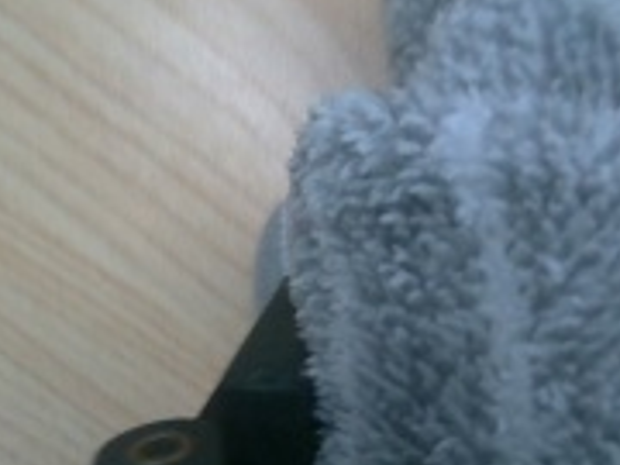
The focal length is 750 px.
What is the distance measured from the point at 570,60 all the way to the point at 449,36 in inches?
0.50

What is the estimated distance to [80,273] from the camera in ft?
0.438

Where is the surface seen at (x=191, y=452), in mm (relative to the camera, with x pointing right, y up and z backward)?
(-11, -21, -73)

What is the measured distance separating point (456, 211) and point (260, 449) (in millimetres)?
31

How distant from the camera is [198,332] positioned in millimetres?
126

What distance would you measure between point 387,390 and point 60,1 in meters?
0.113

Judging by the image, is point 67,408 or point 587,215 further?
point 67,408

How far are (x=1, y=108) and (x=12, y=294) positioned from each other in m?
0.035

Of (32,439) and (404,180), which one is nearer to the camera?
(404,180)

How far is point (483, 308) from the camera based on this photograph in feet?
0.220

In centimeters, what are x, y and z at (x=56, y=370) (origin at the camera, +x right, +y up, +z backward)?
(-3.9, -2.2, -12.9)

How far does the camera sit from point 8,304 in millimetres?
134

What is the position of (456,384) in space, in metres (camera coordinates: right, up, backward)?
(0.014, -0.014, -0.069)

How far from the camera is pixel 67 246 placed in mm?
136

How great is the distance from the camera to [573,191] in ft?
0.214

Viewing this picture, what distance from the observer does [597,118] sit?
0.224 feet

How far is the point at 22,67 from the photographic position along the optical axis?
14.9cm

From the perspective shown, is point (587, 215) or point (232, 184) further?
point (232, 184)

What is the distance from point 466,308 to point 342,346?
0.043ft

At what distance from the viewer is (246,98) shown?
13.9 centimetres
